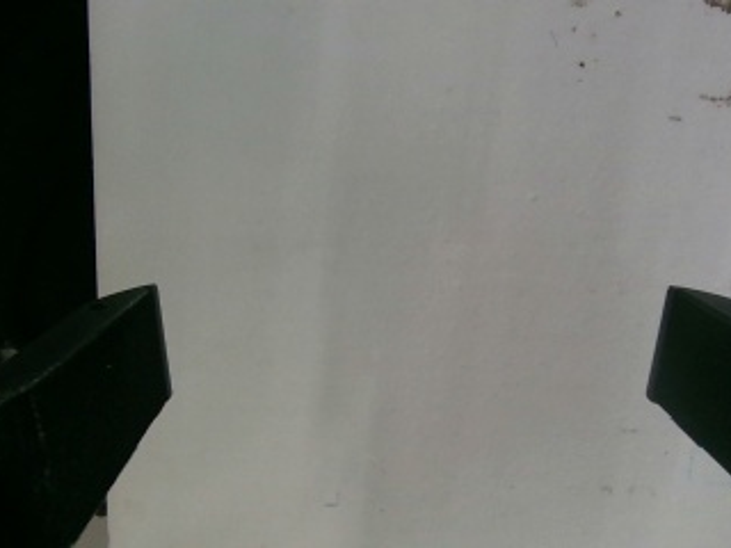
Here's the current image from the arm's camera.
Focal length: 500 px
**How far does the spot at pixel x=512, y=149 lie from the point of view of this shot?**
0.19 metres.

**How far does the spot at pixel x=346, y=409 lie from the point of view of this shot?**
0.21 metres.

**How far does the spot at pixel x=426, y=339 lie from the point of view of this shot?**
0.20 metres.

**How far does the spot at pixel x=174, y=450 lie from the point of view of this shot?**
0.21 metres.

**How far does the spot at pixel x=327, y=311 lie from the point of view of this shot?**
0.20 metres.

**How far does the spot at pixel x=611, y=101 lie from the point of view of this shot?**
0.19 metres.

